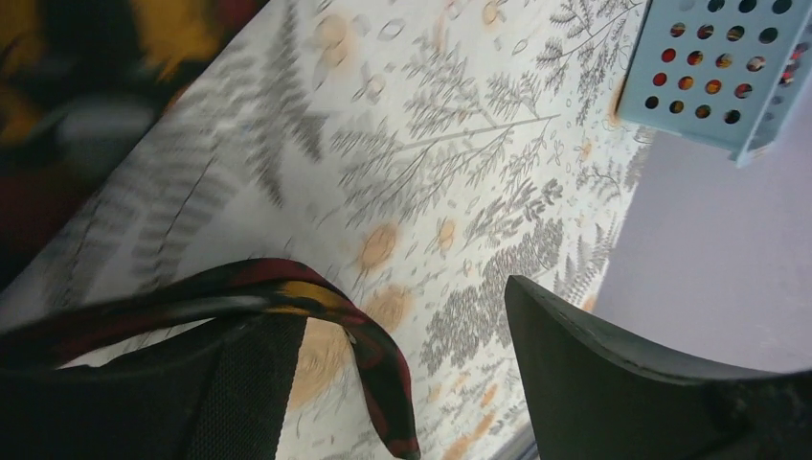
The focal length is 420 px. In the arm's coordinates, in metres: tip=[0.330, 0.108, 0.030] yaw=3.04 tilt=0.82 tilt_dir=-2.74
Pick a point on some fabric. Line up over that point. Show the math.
Fabric: pixel (395, 146)
Going straight down, the gripper lands at: (359, 254)
Gap right in the picture ≈ 0.020 m
Gap up in the picture ≈ 0.040 m
Picture right, in the arm's axes = (cos(yaw), sin(yaw)) = (cos(3.04), sin(3.04)) = (-0.995, 0.101)
Picture up, in the arm's axes = (-sin(yaw), cos(yaw)) = (-0.101, -0.995)
Move = gap right * picture right + gap up * picture up = 0.020 * (-0.995, 0.101) + 0.040 * (-0.101, -0.995) = (-0.024, -0.038) m
Goal = tip + move = (0.330, 0.108) + (-0.024, -0.038) = (0.306, 0.070) m
Length of the move = sqrt((-0.024)^2 + (-0.038)^2) = 0.045 m
Lined up before moving (within 0.02 m)? 0.045 >= 0.02, so no
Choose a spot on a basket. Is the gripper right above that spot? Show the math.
Basket: pixel (720, 67)
Going straight down, the gripper lands at: (359, 254)
Gap right in the picture ≈ 0.236 m
Gap up in the picture ≈ 0.054 m
Picture right, in the arm's axes = (cos(yaw), sin(yaw)) = (cos(3.04), sin(3.04)) = (-0.995, 0.101)
Picture up, in the arm's axes = (-sin(yaw), cos(yaw)) = (-0.101, -0.995)
Move = gap right * picture right + gap up * picture up = 0.236 * (-0.995, 0.101) + 0.054 * (-0.101, -0.995) = (-0.240, -0.030) m
Goal = tip + move = (0.330, 0.108) + (-0.240, -0.030) = (0.090, 0.078) m
Length of the move = sqrt((-0.240)^2 + (-0.030)^2) = 0.242 m
Lined up (within 0.02 m)? 0.242 >= 0.02, so no
